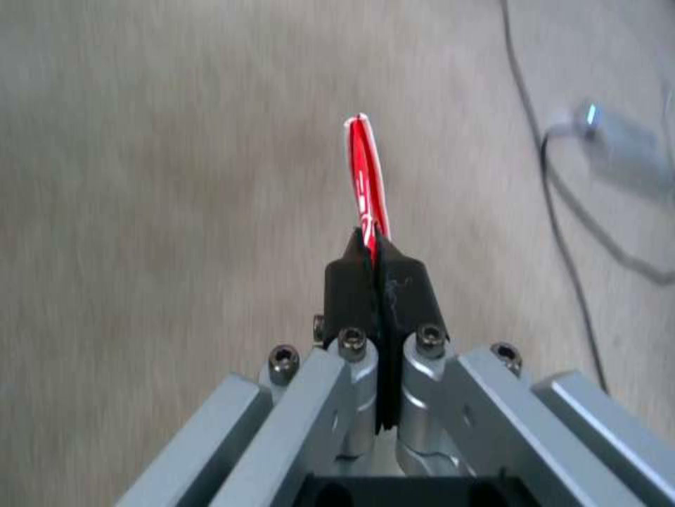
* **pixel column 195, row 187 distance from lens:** 0.376 m
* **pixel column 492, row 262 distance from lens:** 0.531 m
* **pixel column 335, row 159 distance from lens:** 0.475 m
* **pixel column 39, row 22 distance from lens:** 0.372 m
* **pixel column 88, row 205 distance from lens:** 0.324 m
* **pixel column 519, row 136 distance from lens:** 0.717 m
